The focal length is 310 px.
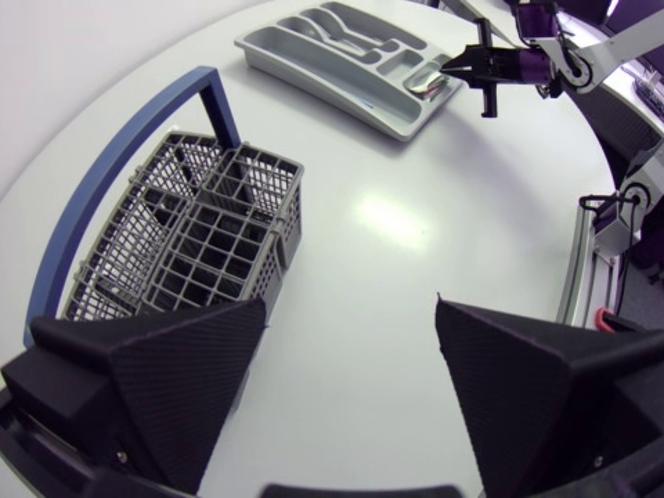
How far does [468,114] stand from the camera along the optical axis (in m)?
0.477

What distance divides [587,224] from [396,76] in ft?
1.341

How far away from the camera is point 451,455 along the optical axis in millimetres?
262

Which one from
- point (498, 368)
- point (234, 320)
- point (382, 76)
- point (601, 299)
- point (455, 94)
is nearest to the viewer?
point (498, 368)

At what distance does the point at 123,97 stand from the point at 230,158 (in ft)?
1.385

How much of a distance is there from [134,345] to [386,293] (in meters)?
0.306

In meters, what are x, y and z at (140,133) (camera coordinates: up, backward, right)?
(0.059, -0.139, -0.106)

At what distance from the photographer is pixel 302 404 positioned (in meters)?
0.283

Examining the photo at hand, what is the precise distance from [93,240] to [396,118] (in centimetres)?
48.3

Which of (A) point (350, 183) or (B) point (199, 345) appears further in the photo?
(A) point (350, 183)

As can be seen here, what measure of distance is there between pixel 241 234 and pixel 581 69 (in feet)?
1.459

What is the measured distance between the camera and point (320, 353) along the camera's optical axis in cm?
30.6

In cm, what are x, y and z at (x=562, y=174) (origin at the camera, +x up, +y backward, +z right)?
(12.7, -44.0, 41.0)

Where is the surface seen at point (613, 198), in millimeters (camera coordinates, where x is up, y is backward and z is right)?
(65, -312, 403)

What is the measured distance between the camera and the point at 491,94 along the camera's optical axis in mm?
385

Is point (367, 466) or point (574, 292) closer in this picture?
point (367, 466)

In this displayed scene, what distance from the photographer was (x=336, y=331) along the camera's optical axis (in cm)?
31.7

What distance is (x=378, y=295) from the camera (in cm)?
33.5

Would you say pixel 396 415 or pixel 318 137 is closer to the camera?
pixel 396 415

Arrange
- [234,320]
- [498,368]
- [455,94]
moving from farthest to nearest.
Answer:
1. [455,94]
2. [234,320]
3. [498,368]

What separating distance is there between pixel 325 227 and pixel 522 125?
0.438 m

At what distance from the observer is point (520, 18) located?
261 mm

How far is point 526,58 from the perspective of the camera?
300 mm
